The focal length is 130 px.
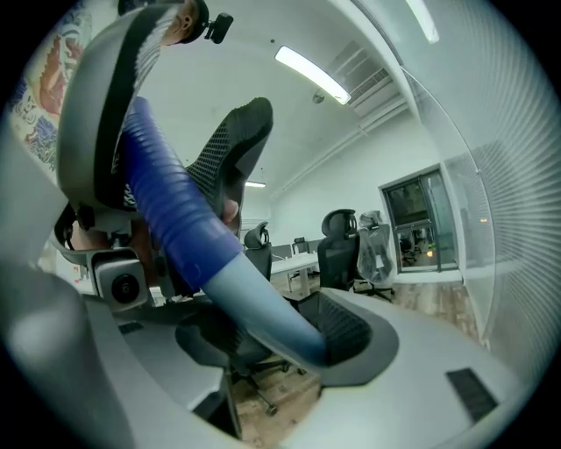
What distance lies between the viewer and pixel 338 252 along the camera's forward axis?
34.45 inches

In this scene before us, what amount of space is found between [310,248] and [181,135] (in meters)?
4.08

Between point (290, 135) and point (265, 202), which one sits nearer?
point (290, 135)

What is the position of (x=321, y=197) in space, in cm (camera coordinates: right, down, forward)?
(112.9, -77.0, 370.0)

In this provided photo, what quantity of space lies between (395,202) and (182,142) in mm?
5309

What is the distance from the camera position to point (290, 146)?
3511 millimetres

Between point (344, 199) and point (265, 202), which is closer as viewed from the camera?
point (344, 199)

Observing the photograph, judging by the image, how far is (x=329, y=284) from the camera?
82.4 centimetres

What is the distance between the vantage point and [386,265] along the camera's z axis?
1530 millimetres

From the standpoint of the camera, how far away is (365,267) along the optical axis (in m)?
1.62

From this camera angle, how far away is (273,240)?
231.45 inches

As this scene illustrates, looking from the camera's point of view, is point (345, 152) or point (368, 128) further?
point (345, 152)

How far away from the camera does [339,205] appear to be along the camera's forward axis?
3225 mm

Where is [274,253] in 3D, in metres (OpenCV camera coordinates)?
(-0.133, 0.526, 2.309)

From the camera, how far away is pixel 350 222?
36.40 inches

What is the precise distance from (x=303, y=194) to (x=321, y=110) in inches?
96.62

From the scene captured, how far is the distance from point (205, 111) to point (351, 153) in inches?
135.58
